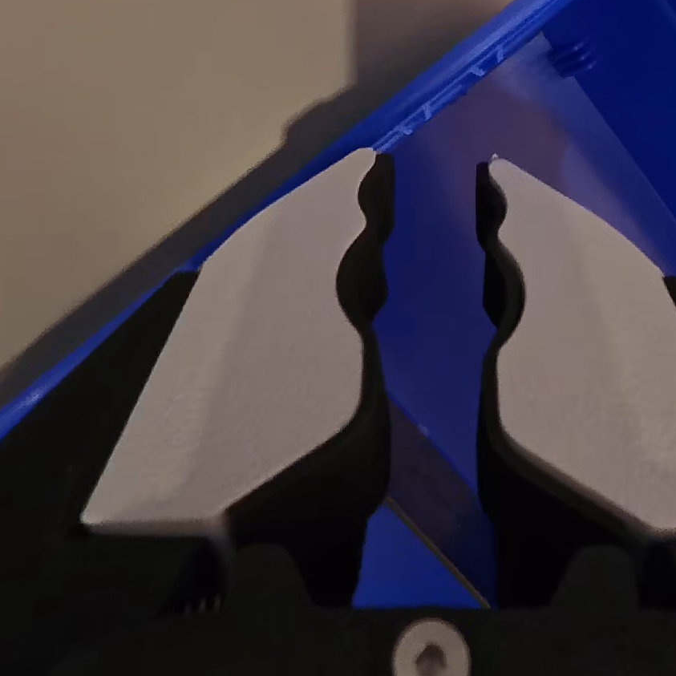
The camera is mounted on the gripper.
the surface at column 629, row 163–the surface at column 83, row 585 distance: 21.9 centimeters
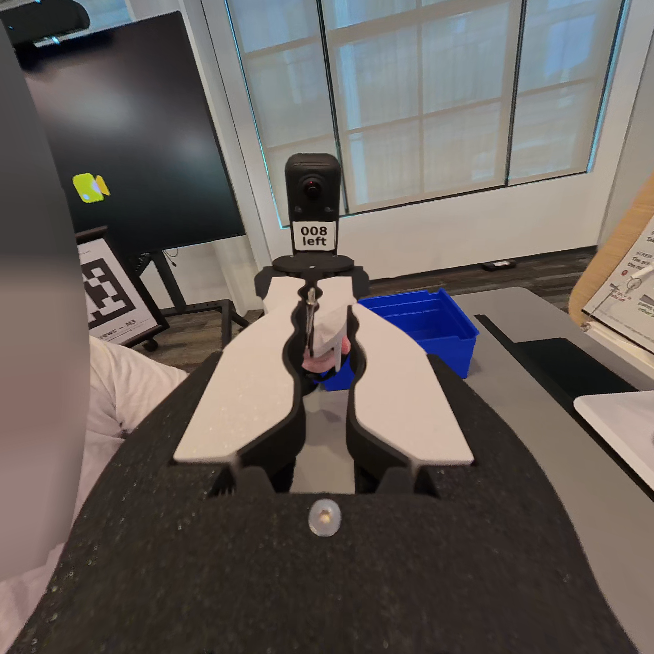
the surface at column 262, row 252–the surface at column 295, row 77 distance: 149.5 centimeters
